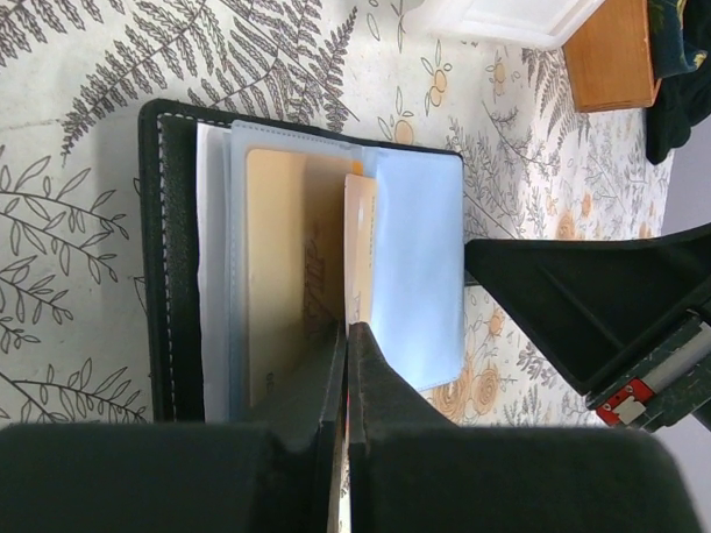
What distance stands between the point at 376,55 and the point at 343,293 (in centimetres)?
9.1

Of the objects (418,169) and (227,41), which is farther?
(418,169)

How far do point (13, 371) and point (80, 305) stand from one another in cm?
1.8

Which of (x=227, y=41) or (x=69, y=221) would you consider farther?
(x=227, y=41)

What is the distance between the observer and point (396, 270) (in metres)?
0.185

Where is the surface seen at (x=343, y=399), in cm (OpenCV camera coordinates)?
(-0.2, 2.6, 9.7)

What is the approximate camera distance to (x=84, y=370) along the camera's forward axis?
4.42 inches

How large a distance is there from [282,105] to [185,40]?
34mm

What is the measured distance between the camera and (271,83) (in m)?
0.146

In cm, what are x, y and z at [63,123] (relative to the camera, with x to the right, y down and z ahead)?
(-6.1, -3.0, 10.5)

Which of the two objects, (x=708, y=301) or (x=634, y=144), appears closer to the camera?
(x=708, y=301)

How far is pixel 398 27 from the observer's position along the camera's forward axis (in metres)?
0.189

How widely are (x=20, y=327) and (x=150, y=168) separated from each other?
4.3 cm

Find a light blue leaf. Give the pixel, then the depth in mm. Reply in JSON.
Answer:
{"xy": [419, 265], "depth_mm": 195}

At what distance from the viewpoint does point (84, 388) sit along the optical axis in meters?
0.112

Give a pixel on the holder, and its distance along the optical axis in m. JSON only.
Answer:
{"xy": [165, 243], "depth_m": 0.115}

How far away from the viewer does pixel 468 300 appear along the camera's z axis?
0.253m

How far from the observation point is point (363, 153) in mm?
164

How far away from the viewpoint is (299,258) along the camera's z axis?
13.5 cm
